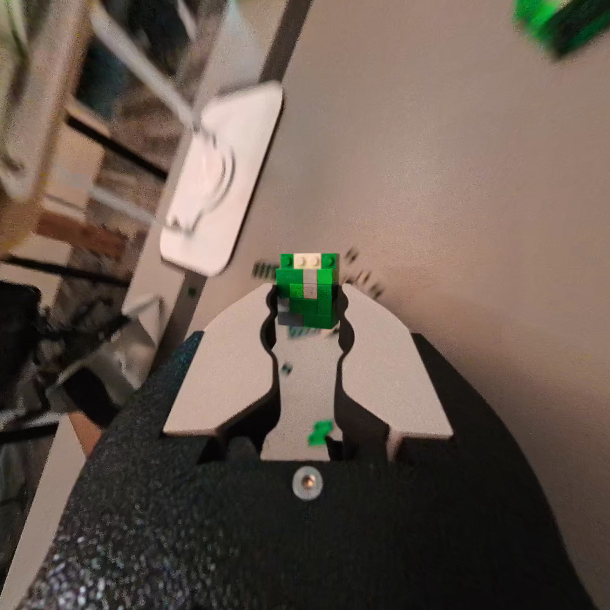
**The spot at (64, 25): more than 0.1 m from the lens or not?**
yes

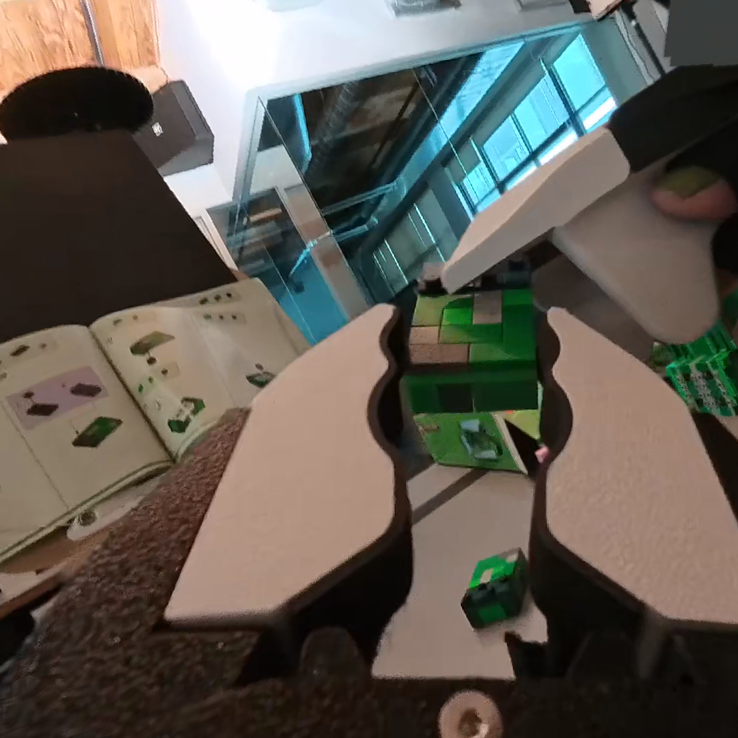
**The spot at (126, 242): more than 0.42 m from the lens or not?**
yes

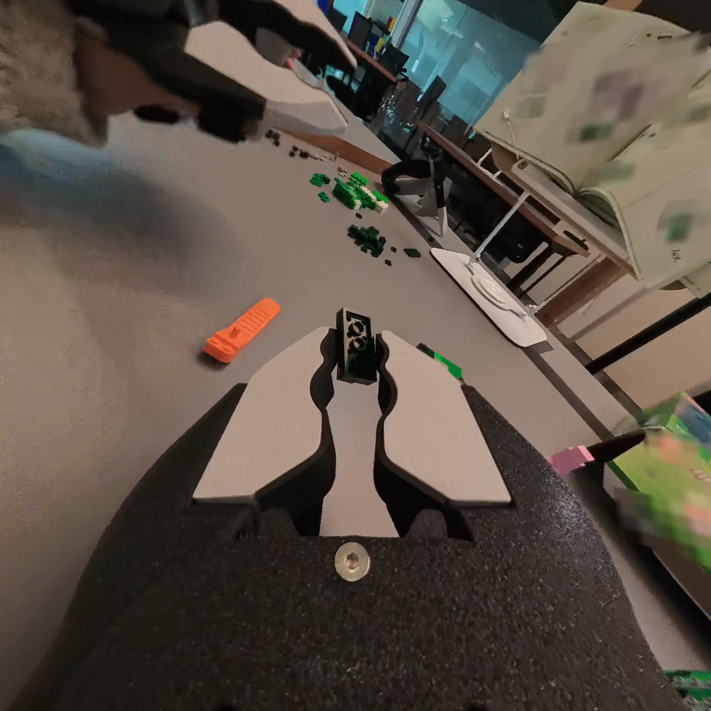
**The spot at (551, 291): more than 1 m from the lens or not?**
yes

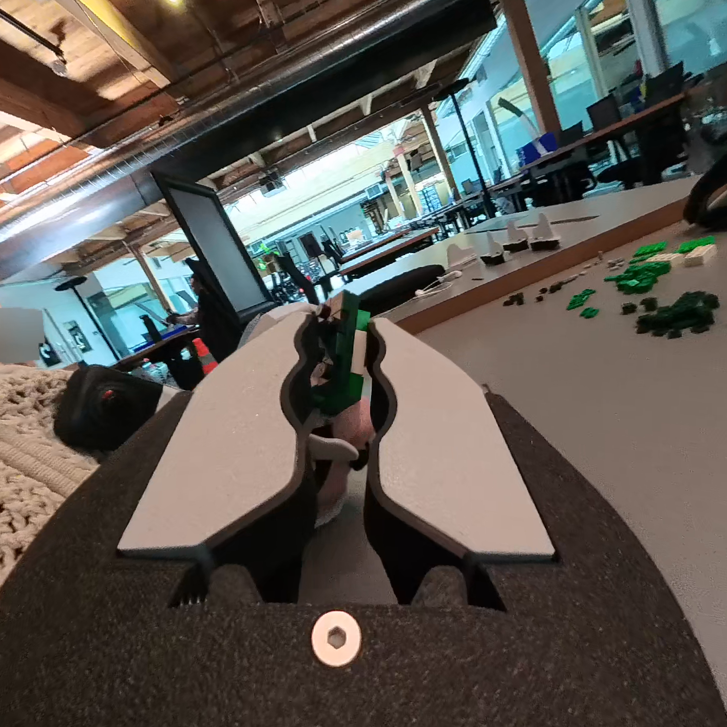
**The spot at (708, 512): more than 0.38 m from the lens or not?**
no

